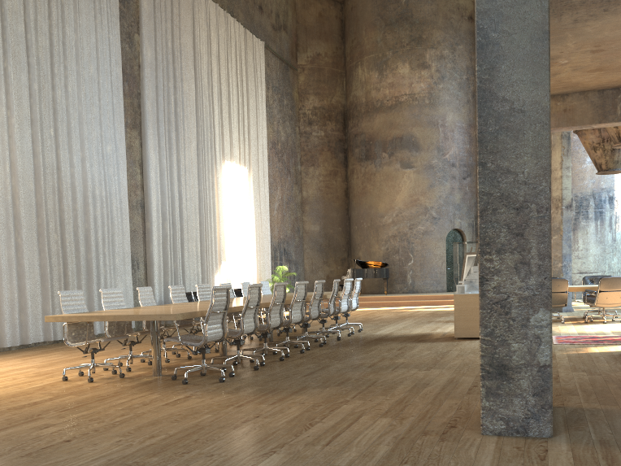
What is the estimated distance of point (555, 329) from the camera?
12646 mm

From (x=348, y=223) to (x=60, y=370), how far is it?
20.5 meters

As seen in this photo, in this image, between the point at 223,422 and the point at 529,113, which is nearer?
the point at 529,113

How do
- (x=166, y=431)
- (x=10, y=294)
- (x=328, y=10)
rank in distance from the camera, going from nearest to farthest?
(x=166, y=431) < (x=10, y=294) < (x=328, y=10)

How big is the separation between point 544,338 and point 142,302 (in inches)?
246

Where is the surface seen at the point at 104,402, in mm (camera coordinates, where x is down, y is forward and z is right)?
(1544, 6358, -1895)

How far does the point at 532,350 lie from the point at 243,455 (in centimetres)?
197

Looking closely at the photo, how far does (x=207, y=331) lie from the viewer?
7.39 metres

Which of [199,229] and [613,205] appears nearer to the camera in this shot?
[199,229]

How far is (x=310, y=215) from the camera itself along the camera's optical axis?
27.7 meters

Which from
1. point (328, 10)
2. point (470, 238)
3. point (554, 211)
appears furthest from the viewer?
point (328, 10)

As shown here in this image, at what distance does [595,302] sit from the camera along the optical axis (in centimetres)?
1367

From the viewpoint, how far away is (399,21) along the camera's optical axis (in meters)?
26.6

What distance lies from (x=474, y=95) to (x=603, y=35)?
1843 cm

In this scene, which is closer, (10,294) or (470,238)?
(10,294)

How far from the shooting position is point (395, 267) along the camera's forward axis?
2624 centimetres

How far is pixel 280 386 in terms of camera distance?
699 centimetres

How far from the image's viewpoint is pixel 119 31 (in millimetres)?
15747

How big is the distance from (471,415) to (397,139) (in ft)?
71.2

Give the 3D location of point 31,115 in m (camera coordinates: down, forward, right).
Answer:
(-2.04, 12.76, -4.92)

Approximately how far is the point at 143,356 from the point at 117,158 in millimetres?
7391

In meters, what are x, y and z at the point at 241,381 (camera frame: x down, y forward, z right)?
(1.57, 7.40, -0.73)

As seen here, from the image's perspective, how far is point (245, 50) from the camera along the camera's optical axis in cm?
2257
